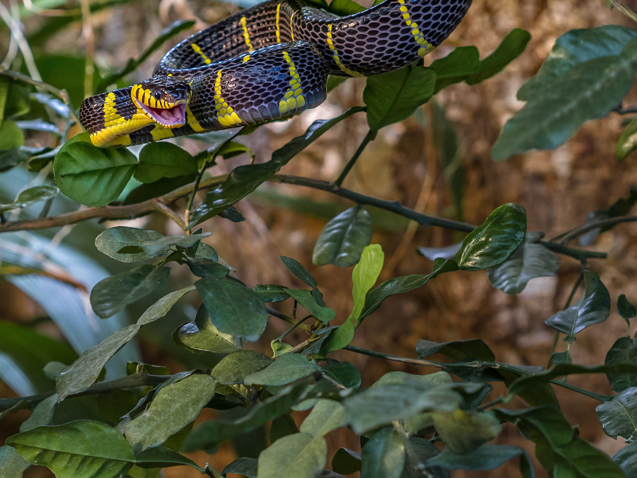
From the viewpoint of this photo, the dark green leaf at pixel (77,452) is 460mm away.
